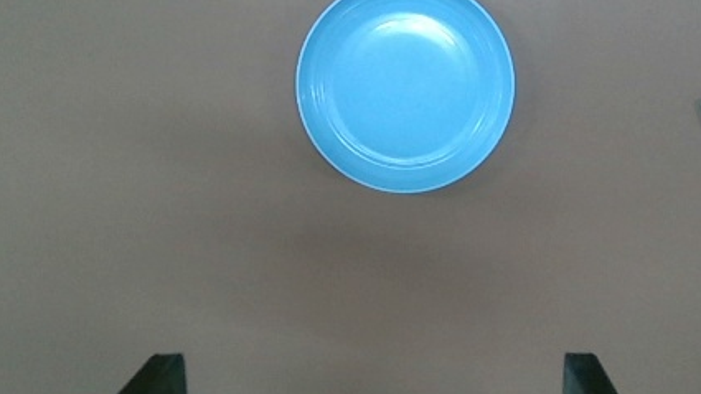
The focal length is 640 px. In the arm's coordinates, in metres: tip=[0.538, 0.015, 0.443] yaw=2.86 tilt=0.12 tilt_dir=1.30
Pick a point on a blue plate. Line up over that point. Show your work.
Blue plate: at (406, 70)
Spot straight below the gripper: (405, 97)
Gap right in the image ≈ 0.002 m
Gap up in the image ≈ 0.025 m
Image right, in the arm's axes = (cos(yaw), sin(yaw)) = (cos(2.86), sin(2.86)) = (-0.961, 0.278)
Image up, in the arm's axes = (-sin(yaw), cos(yaw)) = (-0.278, -0.961)
Move = gap right · image right + gap up · image up = 0.002 · (-0.961, 0.278) + 0.025 · (-0.278, -0.961) = (-0.009, -0.023) m
Target = tip + move = (0.538, 0.015) + (-0.009, -0.023) = (0.529, -0.008) m
Distance to move = √((-0.009)² + (-0.023)²) = 0.025 m
Lined up before moving (within 0.02 m)? 0.025 ≥ 0.02, so no
